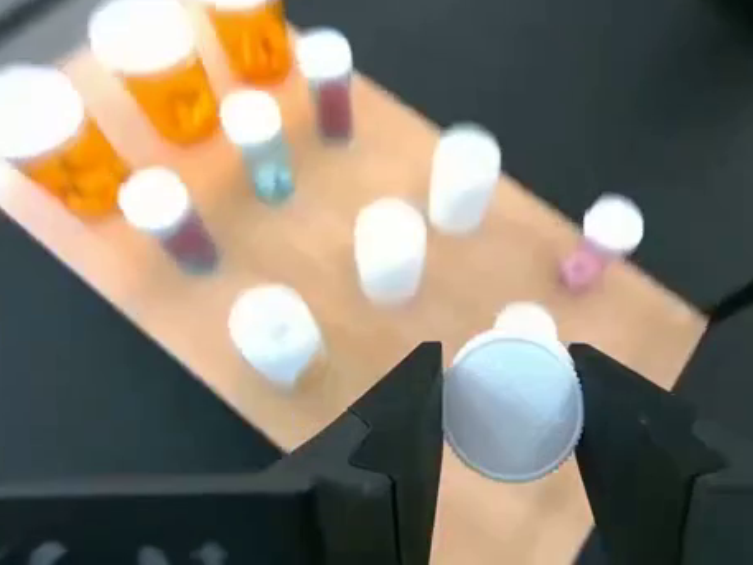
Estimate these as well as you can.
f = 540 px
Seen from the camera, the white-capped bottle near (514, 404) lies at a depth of 9.2 centimetres.
